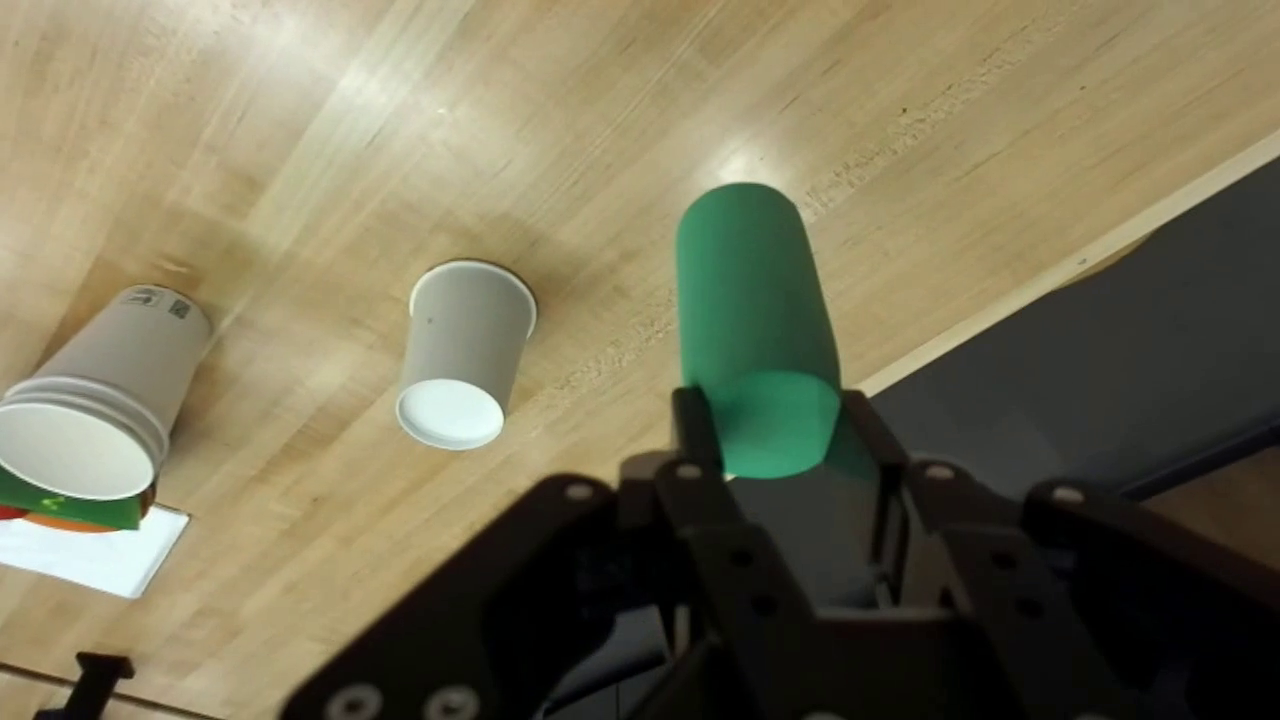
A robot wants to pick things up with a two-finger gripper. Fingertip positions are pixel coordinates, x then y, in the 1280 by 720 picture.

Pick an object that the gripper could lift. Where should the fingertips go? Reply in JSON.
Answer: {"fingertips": [[388, 351], [530, 386]]}

